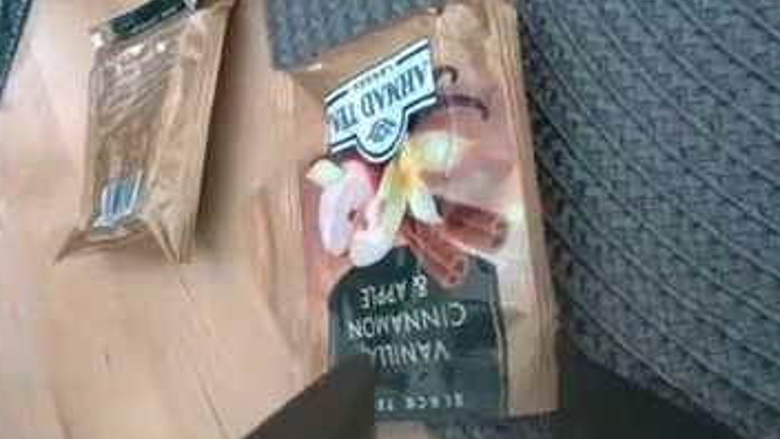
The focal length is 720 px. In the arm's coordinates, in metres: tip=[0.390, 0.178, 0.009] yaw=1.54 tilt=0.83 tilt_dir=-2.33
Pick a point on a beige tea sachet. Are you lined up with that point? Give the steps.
Beige tea sachet: at (428, 213)
Going straight down, the gripper lands at: (474, 384)
Offset right in the image ≈ -0.006 m
Offset up in the image ≈ 0.027 m
Image right, in the arm's axes = (cos(yaw), sin(yaw)) = (cos(1.54), sin(1.54)) = (0.031, 1.000)
Image up, in the arm's axes = (-sin(yaw), cos(yaw)) = (-1.000, 0.031)
Move = offset right × image right + offset up × image up = -0.006 × (0.031, 1.000) + 0.027 × (-1.000, 0.031) = (-0.027, -0.005) m
Goal = tip + move = (0.390, 0.178) + (-0.027, -0.005) = (0.363, 0.173) m
Distance to move = √((-0.027)² + (-0.005)²) = 0.027 m
Lined up (within 0.02 m)? 0.027 ≥ 0.02, so no
